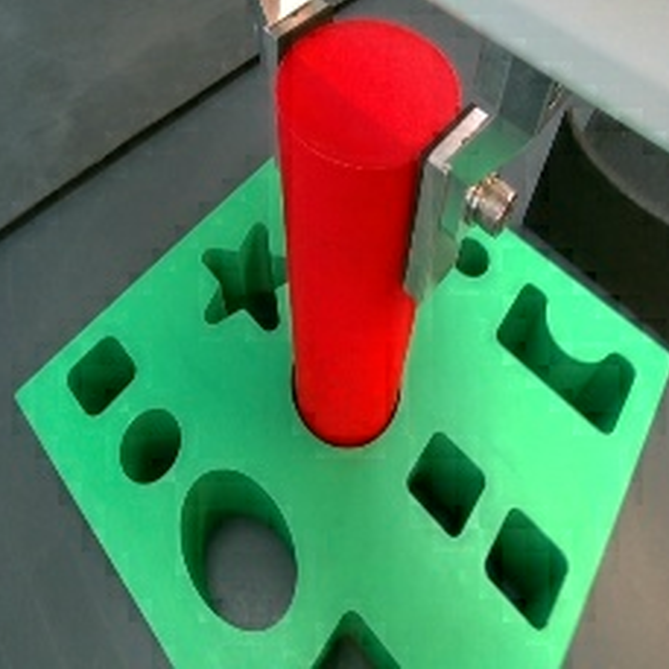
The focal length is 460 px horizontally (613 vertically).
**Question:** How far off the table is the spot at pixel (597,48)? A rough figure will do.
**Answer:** Its height is 21 centimetres.

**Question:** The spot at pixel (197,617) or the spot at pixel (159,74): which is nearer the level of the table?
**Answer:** The spot at pixel (159,74) is lower.

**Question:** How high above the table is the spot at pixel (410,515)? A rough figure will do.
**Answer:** It's 5 centimetres up.

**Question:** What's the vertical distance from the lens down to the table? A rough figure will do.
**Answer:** The camera is at 24 centimetres.

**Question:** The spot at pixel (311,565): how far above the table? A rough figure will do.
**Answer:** It's 5 centimetres up.

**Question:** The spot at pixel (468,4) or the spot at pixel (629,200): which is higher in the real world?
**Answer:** The spot at pixel (468,4) is higher.

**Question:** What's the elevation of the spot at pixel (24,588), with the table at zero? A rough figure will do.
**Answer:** It's 0 centimetres up.

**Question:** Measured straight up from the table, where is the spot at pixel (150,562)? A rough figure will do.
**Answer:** Its height is 5 centimetres.

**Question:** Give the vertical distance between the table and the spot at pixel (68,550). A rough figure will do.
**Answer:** It's 0 centimetres up.

